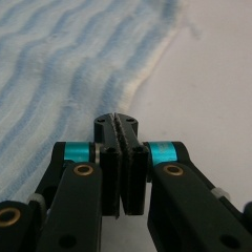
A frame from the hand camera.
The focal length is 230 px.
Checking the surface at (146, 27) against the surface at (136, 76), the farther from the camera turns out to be the surface at (146, 27).
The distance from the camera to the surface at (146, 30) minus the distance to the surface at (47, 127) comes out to 47 mm.
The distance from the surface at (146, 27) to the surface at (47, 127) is 98 mm.
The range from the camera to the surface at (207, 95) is 139 mm.
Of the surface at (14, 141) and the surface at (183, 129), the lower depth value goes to the surface at (14, 141).
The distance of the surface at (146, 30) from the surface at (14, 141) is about 111 mm.
